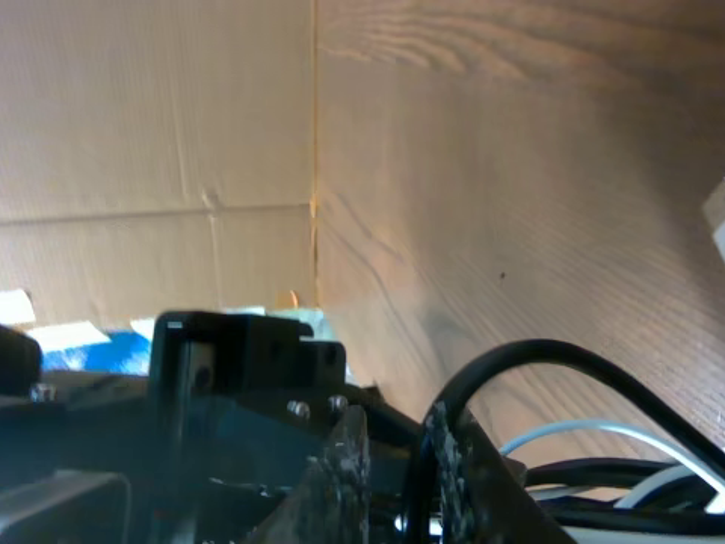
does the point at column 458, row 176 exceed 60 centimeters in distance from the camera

no

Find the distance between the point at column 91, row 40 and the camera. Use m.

approx. 0.694 meters

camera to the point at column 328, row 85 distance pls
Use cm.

approx. 71.2 centimeters

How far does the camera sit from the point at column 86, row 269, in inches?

approx. 32.5 inches

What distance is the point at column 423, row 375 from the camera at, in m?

approx. 0.462 meters

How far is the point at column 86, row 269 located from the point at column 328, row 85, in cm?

approx. 49.5 centimeters

